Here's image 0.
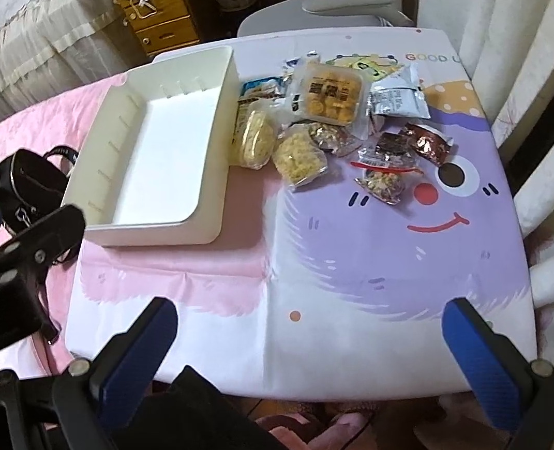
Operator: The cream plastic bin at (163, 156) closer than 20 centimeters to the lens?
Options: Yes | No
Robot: No
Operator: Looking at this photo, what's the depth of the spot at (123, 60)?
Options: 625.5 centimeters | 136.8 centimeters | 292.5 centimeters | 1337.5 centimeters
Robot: 136.8 centimeters
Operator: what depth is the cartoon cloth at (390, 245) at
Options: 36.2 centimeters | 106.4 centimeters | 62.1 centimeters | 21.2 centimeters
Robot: 36.2 centimeters
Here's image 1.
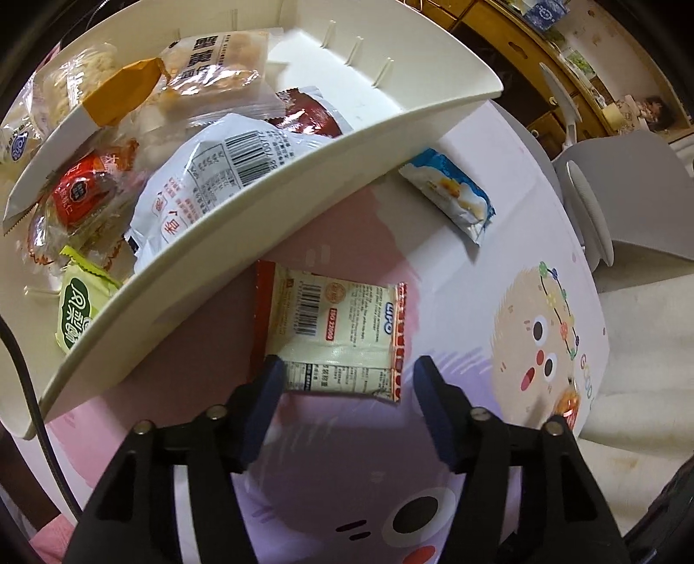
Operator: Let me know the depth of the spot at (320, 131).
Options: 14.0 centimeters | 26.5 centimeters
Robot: 14.0 centimeters
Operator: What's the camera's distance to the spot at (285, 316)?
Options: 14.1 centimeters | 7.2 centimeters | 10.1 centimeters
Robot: 14.1 centimeters
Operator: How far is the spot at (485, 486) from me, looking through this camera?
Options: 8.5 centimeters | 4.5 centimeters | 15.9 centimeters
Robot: 4.5 centimeters
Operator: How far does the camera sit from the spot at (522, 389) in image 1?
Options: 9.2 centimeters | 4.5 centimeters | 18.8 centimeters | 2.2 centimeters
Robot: 18.8 centimeters
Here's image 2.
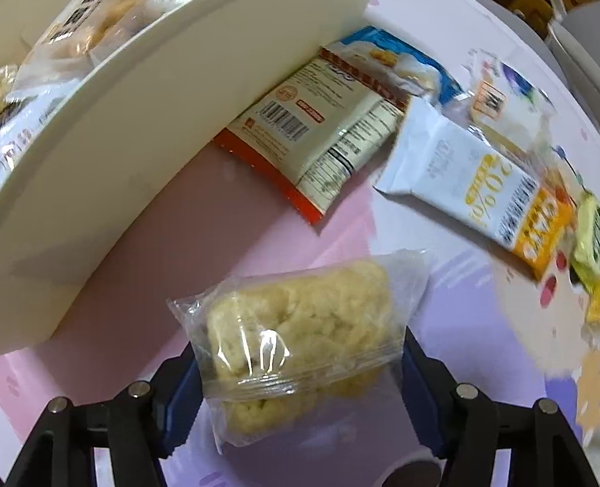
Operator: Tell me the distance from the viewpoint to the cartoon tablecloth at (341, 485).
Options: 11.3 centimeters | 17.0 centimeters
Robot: 11.3 centimeters
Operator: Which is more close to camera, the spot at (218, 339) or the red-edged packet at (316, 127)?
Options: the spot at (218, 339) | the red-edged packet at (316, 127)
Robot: the spot at (218, 339)
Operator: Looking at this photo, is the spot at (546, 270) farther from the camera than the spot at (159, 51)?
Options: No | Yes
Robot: Yes
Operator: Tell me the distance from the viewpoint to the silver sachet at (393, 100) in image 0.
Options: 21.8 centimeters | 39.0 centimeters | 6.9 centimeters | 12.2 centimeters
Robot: 39.0 centimeters
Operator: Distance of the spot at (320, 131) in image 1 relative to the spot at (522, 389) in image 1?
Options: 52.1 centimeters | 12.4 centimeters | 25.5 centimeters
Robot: 25.5 centimeters
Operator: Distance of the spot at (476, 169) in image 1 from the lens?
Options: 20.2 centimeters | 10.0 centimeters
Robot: 20.2 centimeters
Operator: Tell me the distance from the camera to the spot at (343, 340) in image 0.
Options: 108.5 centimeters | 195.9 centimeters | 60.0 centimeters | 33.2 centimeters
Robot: 33.2 centimeters
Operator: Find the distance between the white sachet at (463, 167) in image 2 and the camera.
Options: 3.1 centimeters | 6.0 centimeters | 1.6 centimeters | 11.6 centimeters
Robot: 11.6 centimeters
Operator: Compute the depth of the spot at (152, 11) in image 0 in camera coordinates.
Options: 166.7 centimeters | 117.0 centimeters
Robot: 117.0 centimeters
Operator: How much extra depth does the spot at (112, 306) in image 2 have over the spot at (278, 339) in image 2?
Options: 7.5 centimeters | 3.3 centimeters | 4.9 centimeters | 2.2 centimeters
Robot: 2.2 centimeters
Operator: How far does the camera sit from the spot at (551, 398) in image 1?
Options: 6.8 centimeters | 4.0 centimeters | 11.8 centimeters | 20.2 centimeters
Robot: 20.2 centimeters
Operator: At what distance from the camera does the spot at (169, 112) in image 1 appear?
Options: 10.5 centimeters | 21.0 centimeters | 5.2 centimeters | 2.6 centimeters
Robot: 10.5 centimeters
